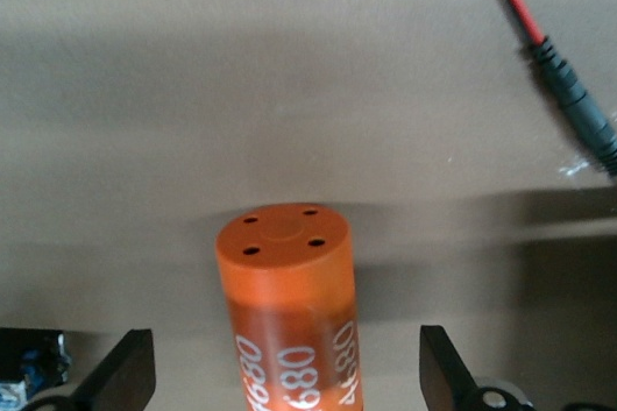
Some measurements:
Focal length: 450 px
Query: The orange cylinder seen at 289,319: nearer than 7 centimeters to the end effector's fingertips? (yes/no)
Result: yes
